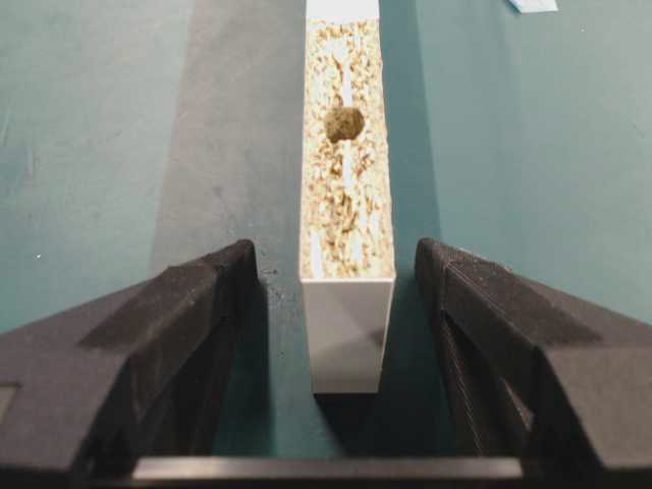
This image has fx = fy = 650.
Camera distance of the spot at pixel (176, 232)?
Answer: Roughly 19.3 centimetres.
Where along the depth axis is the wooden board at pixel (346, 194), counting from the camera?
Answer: 12.2 centimetres, roughly.
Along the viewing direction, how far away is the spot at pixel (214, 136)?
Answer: Close to 21.2 centimetres.
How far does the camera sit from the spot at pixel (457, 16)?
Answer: Maybe 23.8 centimetres.
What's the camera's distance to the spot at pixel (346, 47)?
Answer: Maybe 14.3 centimetres.
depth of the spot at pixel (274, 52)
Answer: It's about 23.1 centimetres away.
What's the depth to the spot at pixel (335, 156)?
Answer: Close to 12.7 centimetres.
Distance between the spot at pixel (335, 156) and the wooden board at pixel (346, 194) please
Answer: Just about 0.9 centimetres.
